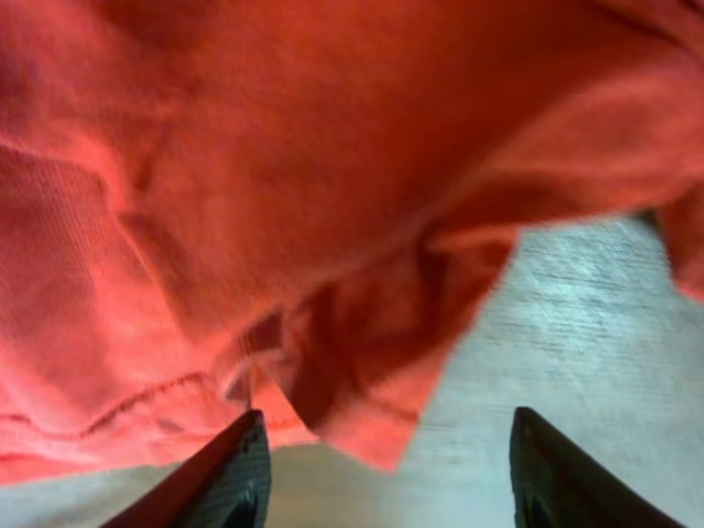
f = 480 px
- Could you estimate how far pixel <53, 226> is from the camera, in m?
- 0.091 m.
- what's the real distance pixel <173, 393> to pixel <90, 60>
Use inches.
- 3.1 in.
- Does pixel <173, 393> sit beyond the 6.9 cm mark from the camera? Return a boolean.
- True
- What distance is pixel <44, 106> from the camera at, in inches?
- 3.0 in.
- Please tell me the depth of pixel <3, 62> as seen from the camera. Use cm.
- 7.2 cm.
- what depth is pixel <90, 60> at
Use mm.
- 73 mm.
